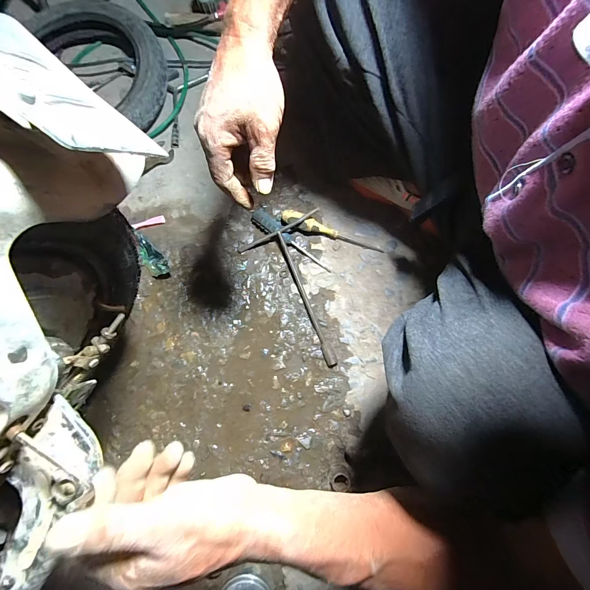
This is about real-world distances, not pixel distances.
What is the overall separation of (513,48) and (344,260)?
437mm

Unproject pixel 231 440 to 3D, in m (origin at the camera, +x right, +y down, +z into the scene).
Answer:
(-0.116, 0.263, 0.572)

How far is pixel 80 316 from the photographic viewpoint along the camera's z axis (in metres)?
0.358

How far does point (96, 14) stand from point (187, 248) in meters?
0.555

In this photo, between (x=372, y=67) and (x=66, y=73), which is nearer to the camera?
(x=66, y=73)

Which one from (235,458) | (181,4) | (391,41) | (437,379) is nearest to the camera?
(437,379)

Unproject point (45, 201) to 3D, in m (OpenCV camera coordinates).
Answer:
(-0.168, -0.063, 0.213)

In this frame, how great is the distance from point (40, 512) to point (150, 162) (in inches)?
24.16

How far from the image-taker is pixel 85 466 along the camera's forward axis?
26.0 cm

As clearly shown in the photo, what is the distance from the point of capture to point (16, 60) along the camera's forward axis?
0.209 meters

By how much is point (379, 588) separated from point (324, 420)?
0.351 metres

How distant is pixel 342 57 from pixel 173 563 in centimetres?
47.5

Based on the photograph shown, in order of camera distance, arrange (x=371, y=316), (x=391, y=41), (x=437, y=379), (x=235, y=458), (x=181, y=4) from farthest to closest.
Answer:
(x=181, y=4) → (x=371, y=316) → (x=235, y=458) → (x=391, y=41) → (x=437, y=379)

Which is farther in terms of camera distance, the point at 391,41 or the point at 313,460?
the point at 313,460

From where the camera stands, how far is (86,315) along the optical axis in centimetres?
37.2

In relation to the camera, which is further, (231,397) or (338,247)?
(338,247)

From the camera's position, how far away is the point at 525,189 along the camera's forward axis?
0.224 metres

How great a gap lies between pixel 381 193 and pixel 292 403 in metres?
0.445

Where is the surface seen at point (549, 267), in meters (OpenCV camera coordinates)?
(0.189, -0.021, 0.235)

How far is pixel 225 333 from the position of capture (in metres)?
0.609

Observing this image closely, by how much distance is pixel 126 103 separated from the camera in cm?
63.1

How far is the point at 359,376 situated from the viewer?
1.988ft

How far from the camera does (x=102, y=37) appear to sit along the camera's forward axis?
2.374ft
